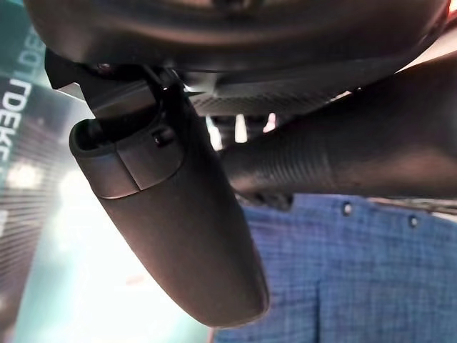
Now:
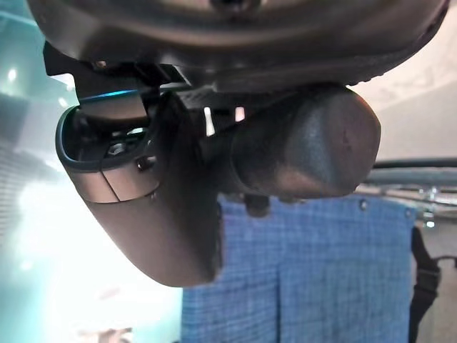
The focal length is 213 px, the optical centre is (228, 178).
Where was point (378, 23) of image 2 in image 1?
on the gripper
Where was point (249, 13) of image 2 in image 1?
on the gripper
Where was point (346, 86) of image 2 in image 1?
on the gripper
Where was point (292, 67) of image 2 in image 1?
on the gripper
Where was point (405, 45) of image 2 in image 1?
on the gripper
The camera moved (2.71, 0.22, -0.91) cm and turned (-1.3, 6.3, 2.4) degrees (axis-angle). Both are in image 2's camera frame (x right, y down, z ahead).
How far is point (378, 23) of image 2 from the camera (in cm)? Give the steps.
Same point in image 1: it moves with the camera, so can't triangulate
Depth ~ 4.2 cm
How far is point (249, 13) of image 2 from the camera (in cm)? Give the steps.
Same point in image 1: it moves with the camera, so can't triangulate
Depth ~ 3.9 cm
